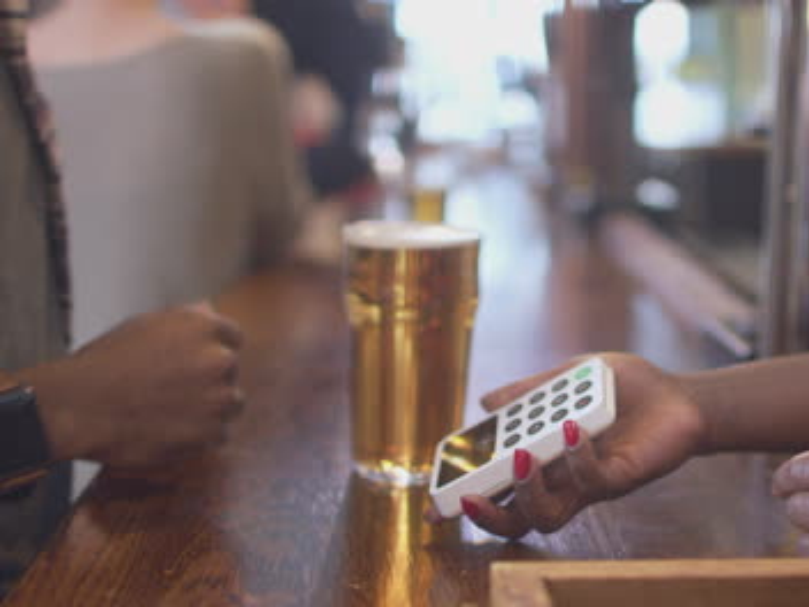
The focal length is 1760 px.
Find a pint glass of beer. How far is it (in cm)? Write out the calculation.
Position in the image: (407, 341)
Endpoints: (398, 483), (417, 224)
Size in the image = √((417 - 398)² + (483 - 224)²) = 260 px
True size ≈ 15.0 cm
Distance = focal length · true size / size in the image = 1760 · 15.0 / 260 = 101.5 cm
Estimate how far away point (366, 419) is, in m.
1.02
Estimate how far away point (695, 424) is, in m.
0.98
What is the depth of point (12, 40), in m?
1.19
